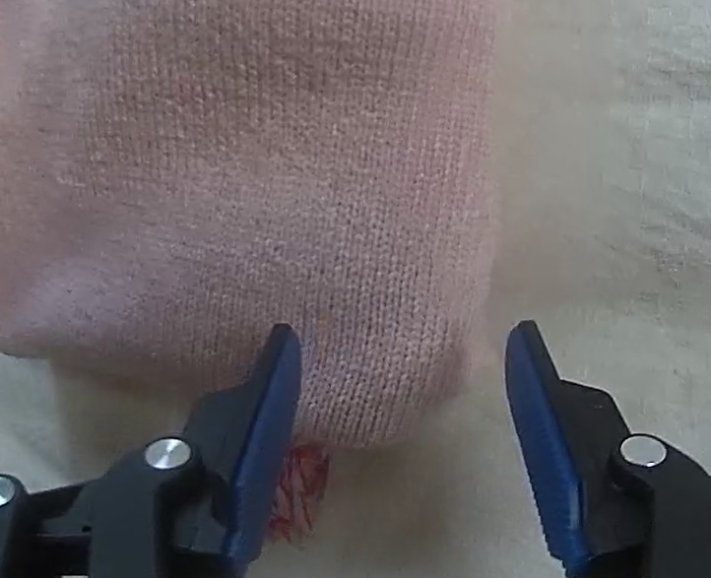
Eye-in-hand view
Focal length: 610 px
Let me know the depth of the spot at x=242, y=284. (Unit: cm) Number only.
14
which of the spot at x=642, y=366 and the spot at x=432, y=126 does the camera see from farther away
spot at x=642, y=366
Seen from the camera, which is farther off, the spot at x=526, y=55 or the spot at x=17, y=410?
spot at x=17, y=410
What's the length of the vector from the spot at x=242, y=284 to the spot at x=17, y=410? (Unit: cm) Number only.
23
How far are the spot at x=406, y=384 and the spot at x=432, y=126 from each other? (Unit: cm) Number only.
6
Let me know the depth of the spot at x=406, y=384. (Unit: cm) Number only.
14
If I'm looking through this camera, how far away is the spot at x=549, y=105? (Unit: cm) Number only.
16
